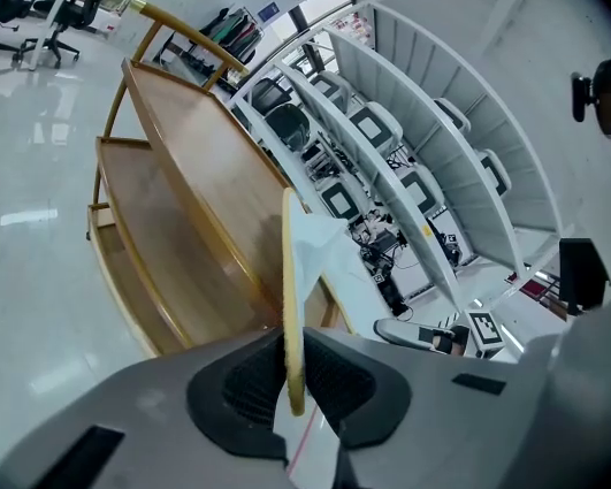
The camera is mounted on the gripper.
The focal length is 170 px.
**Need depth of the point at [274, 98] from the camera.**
About 128.5 centimeters.

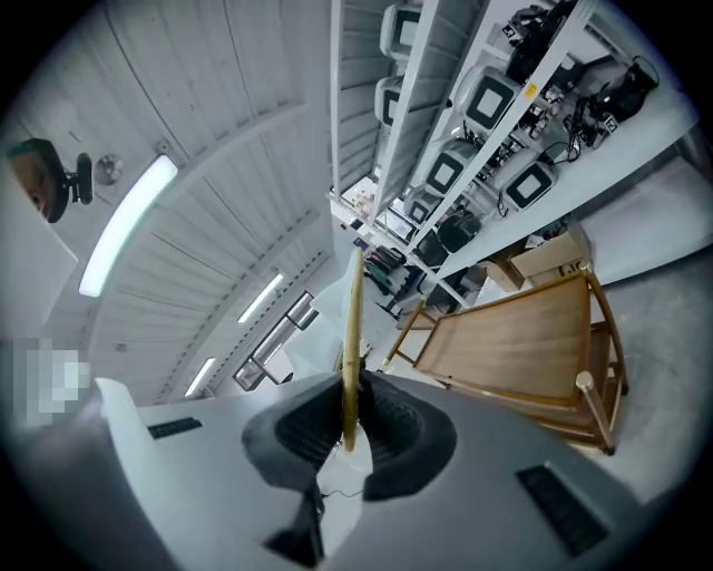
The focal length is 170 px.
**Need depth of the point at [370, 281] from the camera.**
About 464.3 centimeters.

